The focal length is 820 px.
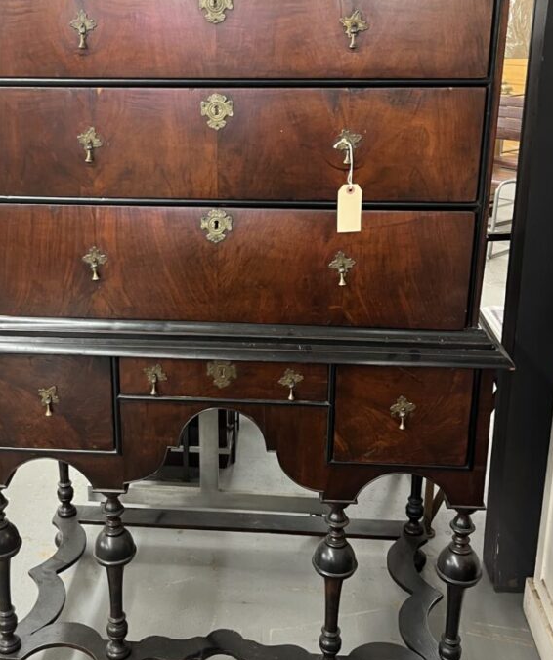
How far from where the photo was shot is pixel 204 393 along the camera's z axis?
1612 mm

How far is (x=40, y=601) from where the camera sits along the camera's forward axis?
1.97 m

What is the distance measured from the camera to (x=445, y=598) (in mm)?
2159

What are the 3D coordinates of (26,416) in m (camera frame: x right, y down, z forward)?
(-0.50, 0.17, 1.64)

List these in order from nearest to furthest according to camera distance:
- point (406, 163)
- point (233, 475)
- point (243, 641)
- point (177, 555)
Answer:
point (406, 163), point (243, 641), point (177, 555), point (233, 475)

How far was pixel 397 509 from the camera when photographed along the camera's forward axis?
2.61 meters

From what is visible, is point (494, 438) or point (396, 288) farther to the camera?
point (494, 438)

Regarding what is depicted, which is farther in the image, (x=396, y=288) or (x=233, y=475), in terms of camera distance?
(x=233, y=475)

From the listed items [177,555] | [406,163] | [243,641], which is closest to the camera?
[406,163]

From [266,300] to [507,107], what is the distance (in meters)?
2.74

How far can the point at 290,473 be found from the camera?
5.43ft

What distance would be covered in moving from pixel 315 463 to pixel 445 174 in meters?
0.61

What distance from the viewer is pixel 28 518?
2.44 metres

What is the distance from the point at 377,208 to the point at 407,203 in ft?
0.18

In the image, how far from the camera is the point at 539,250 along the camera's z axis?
1844mm

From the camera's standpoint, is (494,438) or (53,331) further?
(494,438)

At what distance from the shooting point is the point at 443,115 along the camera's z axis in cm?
143

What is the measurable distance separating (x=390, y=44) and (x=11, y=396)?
0.98 metres

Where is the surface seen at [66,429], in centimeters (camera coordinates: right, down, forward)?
(-42, 20, 165)

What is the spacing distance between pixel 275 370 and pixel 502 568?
3.14 ft

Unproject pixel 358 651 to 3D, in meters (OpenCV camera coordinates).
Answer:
(0.17, 0.69, 1.82)

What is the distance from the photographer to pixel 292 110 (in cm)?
144

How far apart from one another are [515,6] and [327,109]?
4.74m
